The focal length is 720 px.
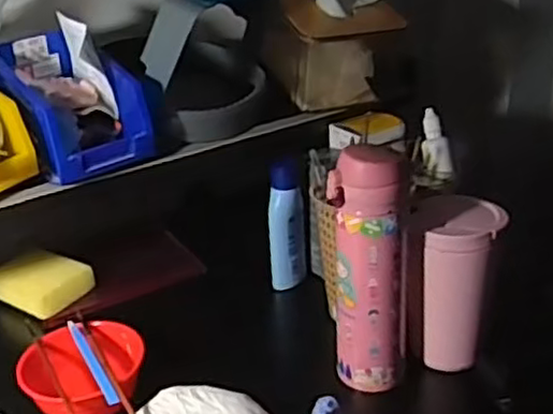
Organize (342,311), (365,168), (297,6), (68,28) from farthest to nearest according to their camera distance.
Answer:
(297,6), (68,28), (342,311), (365,168)

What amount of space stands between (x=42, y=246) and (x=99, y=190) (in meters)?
0.093

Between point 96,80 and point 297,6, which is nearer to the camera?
point 96,80

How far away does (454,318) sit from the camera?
65.0 cm

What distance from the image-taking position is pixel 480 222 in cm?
62.2

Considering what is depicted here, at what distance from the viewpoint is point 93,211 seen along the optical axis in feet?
2.772

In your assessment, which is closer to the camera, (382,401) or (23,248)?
(382,401)

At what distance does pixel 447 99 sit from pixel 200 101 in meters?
0.421

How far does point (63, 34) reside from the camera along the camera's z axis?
2.410ft

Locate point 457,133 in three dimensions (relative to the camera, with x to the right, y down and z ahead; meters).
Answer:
(0.295, -0.120, 1.181)

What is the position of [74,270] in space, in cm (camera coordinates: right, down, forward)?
(-23.0, 7.3, 81.2)

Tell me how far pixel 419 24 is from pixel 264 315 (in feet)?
1.969

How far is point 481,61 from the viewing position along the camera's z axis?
110.3cm

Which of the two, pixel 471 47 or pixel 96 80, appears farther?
pixel 471 47

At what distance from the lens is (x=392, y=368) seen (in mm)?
653

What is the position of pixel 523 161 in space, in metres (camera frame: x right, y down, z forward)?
(0.370, -0.069, 1.092)

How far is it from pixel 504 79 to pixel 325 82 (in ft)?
1.238

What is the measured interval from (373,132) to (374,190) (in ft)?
0.791

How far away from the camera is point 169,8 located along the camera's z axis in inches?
26.48

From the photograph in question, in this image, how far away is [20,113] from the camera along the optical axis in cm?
66.0

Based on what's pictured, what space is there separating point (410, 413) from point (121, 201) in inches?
16.04

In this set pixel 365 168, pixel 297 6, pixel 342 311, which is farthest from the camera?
pixel 297 6

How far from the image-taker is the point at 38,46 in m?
0.738
